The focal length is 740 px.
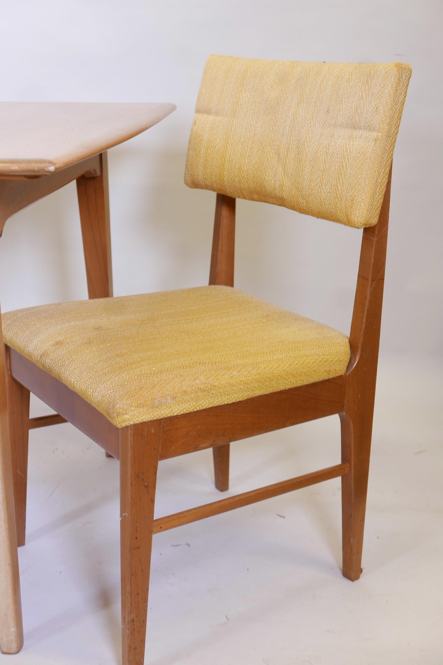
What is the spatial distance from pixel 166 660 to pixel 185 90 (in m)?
1.44

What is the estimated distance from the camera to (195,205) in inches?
81.8

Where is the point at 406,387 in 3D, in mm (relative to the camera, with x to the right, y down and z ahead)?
(524, 157, 2096)

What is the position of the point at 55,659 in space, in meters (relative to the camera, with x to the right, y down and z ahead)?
(-0.24, 0.48, 1.08)

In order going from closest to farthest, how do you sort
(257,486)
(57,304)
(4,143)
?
(4,143) → (57,304) → (257,486)

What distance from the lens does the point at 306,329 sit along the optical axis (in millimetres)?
1143

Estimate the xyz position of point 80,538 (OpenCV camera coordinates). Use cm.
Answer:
(-26, 39, 138)

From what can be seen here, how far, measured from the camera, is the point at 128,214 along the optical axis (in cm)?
209

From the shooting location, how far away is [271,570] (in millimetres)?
1317

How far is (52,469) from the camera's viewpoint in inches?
64.6

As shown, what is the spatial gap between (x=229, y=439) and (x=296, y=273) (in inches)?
48.7

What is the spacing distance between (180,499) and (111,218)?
89cm

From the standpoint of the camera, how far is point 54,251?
2.11 meters

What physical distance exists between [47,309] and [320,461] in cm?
80

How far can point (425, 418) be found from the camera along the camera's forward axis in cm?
193

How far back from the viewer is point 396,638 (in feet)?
3.76

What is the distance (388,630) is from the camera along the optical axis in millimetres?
1164

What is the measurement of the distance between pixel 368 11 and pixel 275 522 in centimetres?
136

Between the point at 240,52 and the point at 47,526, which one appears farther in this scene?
the point at 240,52

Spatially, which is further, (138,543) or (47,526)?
(47,526)

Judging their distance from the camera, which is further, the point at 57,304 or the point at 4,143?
the point at 57,304

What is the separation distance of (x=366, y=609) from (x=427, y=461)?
22.8 inches

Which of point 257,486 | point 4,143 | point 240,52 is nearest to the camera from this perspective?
point 4,143
